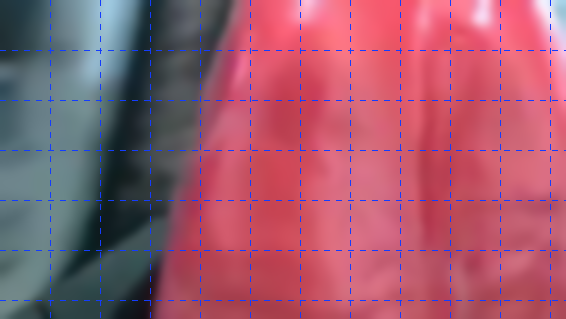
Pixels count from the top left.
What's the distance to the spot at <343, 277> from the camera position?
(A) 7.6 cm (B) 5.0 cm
(A)
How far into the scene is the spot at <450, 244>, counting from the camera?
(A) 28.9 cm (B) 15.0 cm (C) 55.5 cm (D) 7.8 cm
(D)
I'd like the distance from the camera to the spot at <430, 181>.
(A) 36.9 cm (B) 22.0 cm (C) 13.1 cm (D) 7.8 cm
(D)
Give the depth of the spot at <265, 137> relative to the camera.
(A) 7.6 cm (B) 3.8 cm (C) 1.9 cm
(A)
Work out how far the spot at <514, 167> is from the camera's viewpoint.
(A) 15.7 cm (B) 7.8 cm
(B)
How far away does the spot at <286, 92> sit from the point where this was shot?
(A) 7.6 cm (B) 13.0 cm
(A)
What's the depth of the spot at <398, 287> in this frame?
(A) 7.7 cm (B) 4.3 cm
(A)
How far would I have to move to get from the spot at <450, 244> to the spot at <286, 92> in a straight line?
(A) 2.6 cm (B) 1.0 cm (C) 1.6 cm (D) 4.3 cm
(A)
